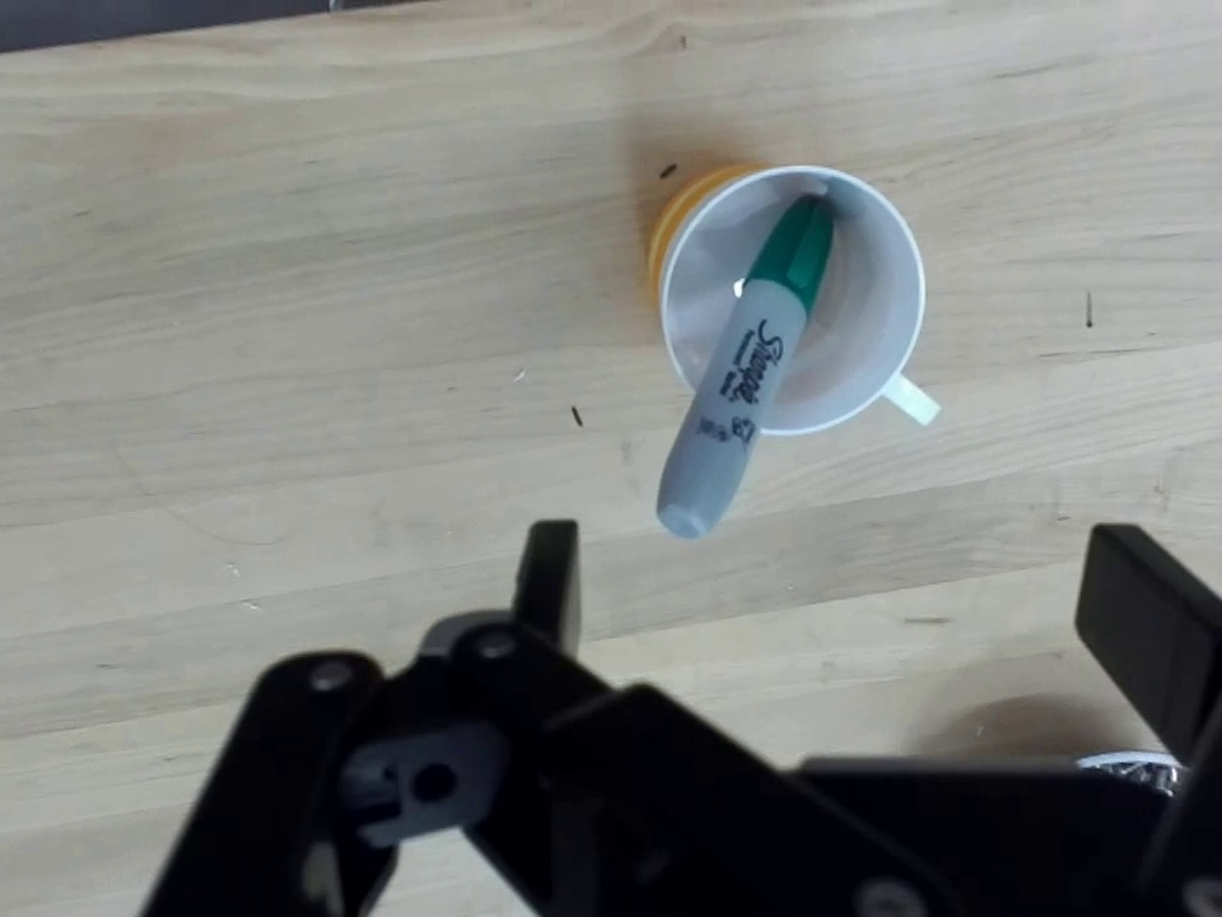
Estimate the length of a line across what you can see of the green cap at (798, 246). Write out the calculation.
True size: about 1.9 cm
Endpoints: (772, 232), (827, 262)
Size in pixels = sqrt((827 - 772)^2 + (262 - 232)^2) = 63 px
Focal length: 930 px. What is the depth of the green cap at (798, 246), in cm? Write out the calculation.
Distance = focal length * true size / size in pixels = 930 * 1.9 / 63 = 28.0 cm
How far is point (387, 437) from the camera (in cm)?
34.0
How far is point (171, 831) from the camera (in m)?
0.387
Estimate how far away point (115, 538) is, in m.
0.341
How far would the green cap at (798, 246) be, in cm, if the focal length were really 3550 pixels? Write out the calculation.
Distance = focal length * true size / size in pixels = 3550 * 1.9 / 63 = 107.1 cm
